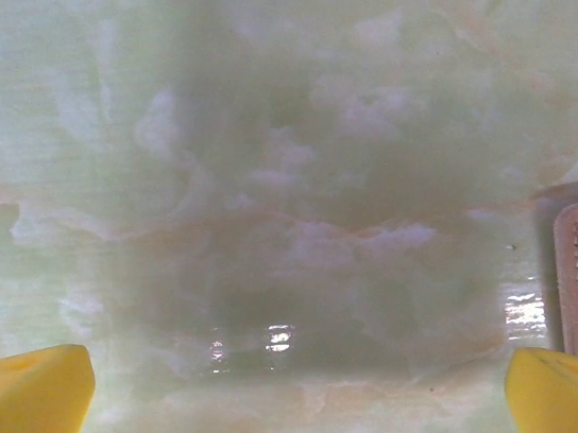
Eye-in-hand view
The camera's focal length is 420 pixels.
the point at (x=482, y=74) depth from viewpoint (mm): 95
the point at (x=223, y=59) distance from lens (mm): 96
d(the point at (x=482, y=74), the point at (x=322, y=196)) (mm): 47
camera depth of the point at (x=322, y=196) (mm): 102
distance camera to the point at (x=2, y=265) (mm): 107
estimated depth of the point at (x=391, y=186) (mm): 101
the point at (x=259, y=397) depth (mm): 113
sensor-to-point at (x=37, y=322) distance (mm): 110
